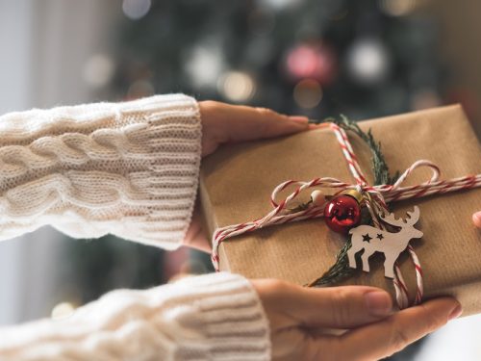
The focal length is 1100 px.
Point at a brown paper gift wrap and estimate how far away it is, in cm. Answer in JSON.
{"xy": [318, 247], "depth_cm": 72.1}
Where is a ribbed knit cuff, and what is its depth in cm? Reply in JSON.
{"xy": [164, 166], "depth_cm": 76.2}
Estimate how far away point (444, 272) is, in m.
0.713
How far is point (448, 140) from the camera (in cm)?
78.7
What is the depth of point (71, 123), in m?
0.751
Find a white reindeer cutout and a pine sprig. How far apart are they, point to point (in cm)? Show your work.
White reindeer cutout: at (383, 241), depth ≈ 71.5 cm
Pine sprig: at (379, 178), depth ≈ 75.7 cm
Difference across the image ≈ 4.1 cm
Depth difference = 75.7 - 71.5 = 4.2 cm
Distance = sqrt(difference across the image^2 + depth difference^2) = sqrt(4.1^2 + 4.2^2) = 5.9 cm
